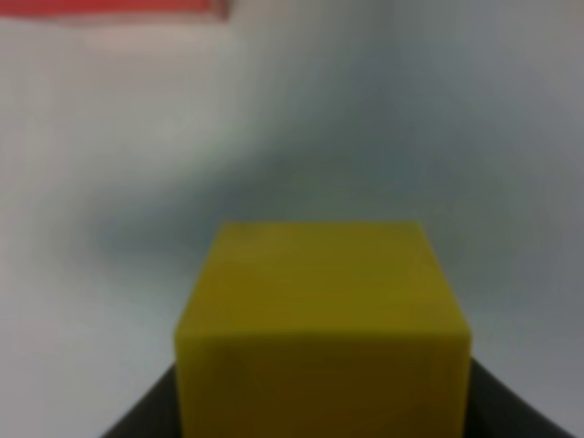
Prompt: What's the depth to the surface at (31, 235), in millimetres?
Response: roughly 162 mm

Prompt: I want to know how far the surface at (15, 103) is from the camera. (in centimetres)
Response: roughly 15.3 cm

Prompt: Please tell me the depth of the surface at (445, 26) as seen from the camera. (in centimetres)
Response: roughly 14.7 cm

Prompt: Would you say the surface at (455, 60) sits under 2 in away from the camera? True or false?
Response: false

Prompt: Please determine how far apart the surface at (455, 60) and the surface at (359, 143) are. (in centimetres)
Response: roughly 3.3 cm

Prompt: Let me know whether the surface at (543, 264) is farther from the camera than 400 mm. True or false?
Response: false

